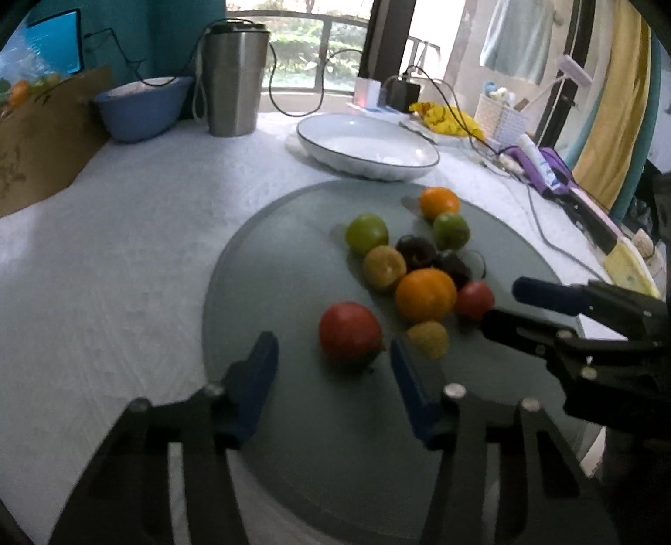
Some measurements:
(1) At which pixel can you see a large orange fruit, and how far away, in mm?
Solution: x=424, y=295, 133 millimeters
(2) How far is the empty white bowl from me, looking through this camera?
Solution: about 323 millimeters
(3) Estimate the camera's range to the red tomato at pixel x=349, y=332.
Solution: about 113 millimeters
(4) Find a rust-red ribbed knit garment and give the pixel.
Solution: I can't answer that: there isn't a rust-red ribbed knit garment in the photo.
